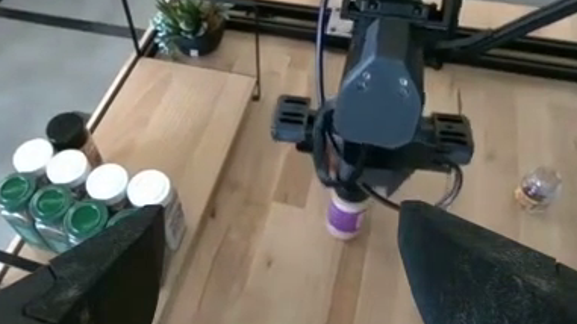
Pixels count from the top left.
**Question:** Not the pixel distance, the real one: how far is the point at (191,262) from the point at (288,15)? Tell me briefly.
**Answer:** Close to 0.495 meters.

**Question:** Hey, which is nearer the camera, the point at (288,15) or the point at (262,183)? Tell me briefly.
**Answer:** Going with the point at (262,183).

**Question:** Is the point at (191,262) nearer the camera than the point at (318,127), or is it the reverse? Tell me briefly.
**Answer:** The point at (318,127) is closest.

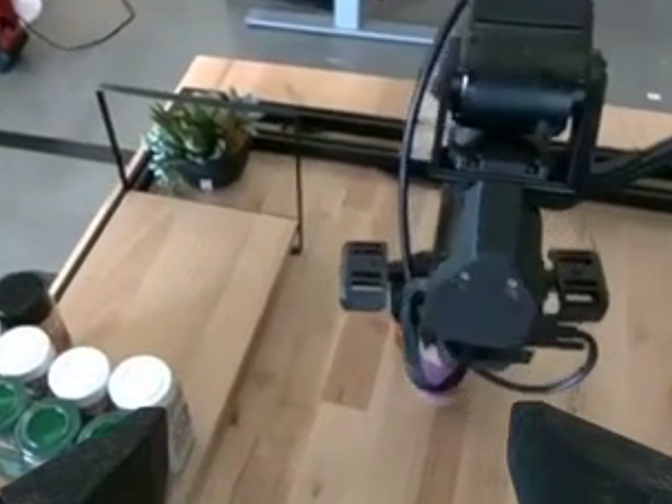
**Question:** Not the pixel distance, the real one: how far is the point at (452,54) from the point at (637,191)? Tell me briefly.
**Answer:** Close to 0.522 meters.

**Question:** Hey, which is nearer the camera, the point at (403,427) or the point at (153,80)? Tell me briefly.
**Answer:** Going with the point at (403,427).

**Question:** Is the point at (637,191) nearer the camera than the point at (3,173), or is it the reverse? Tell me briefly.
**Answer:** The point at (637,191) is closest.

